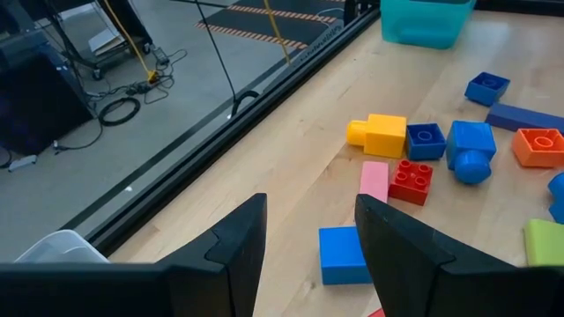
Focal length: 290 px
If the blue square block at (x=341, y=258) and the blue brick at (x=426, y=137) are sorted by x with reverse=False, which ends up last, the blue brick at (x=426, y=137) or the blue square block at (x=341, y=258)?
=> the blue brick
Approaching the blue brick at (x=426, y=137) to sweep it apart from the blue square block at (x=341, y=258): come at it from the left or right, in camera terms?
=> left
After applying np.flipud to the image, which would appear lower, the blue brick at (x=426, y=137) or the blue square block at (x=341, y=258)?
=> the blue brick
